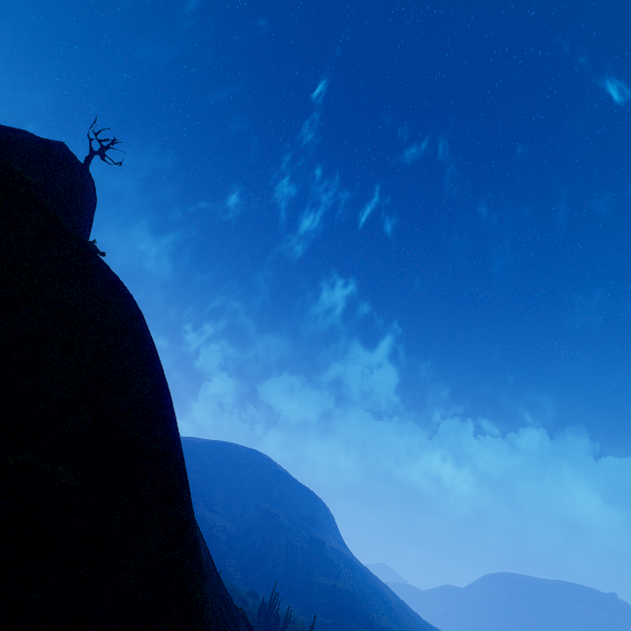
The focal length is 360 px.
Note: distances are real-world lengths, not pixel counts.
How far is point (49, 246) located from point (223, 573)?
289 ft

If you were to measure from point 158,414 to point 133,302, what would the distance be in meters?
4.50

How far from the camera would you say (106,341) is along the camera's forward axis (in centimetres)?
1141

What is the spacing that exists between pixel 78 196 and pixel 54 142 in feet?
11.1

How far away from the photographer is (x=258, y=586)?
76444mm

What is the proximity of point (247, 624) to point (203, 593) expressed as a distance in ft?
83.8

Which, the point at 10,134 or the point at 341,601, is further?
the point at 341,601

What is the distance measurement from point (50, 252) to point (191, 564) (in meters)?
10.5

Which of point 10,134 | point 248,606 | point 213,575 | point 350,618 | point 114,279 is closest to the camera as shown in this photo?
point 114,279

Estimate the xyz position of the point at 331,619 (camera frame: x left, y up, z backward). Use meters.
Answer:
(-3.39, -63.41, -73.22)

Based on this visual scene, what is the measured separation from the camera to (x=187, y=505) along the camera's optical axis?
10.1 meters

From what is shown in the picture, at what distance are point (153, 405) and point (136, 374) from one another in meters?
1.18

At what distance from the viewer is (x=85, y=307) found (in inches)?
454

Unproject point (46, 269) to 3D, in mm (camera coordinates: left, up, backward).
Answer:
(8551, 1419, -11386)

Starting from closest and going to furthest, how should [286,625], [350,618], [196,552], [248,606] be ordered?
[196,552] < [286,625] < [248,606] < [350,618]

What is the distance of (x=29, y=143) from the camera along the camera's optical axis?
709 inches

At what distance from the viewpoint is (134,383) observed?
37.8ft

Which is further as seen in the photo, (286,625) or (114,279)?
(286,625)

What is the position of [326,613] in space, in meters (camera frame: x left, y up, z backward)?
(-2.50, -63.25, -74.41)

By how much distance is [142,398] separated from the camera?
11447 millimetres

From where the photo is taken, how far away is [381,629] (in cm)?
7796

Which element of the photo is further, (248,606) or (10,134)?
(248,606)

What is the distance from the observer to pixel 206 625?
29.8 feet
